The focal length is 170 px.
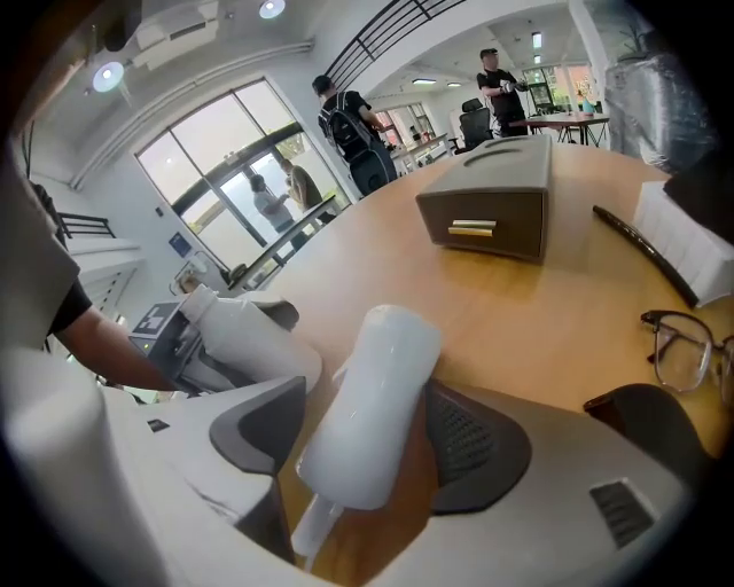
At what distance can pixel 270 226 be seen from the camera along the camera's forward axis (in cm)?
458.5

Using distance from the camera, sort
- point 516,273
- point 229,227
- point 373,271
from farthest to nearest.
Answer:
point 229,227
point 373,271
point 516,273

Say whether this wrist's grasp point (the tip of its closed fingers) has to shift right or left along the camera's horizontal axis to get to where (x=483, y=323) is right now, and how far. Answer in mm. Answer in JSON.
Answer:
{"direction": "right", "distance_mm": 118}

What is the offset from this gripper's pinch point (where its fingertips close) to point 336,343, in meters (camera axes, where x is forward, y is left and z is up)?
(0.126, 0.034, -0.018)

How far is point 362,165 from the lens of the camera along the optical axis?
1.649 m

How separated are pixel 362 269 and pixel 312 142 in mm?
6598

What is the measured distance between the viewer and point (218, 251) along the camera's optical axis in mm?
3822

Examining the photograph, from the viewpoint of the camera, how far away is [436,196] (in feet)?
0.610

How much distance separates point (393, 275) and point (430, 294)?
0.077 m

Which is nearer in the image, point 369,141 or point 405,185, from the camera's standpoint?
point 405,185

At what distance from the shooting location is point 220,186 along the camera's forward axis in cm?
343.1

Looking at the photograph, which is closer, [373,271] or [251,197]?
[373,271]

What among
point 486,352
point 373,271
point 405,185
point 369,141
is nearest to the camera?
point 486,352

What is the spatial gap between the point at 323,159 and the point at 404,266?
6564 mm

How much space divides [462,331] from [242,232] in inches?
221.82

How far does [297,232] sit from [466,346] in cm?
195.3

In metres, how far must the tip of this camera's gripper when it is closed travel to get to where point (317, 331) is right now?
0.181

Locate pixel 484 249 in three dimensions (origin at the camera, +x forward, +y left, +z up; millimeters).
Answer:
(186, -147, 53)

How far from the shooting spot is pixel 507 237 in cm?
15.1

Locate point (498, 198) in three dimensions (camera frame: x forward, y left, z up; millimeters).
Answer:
(132, -128, 91)

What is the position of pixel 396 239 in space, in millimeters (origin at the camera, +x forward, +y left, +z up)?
(345, -62, 109)

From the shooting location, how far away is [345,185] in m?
5.366

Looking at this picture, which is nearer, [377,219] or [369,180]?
[377,219]

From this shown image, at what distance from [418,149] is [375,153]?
1100mm

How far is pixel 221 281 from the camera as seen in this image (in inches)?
143.48

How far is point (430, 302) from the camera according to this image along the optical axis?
196 mm
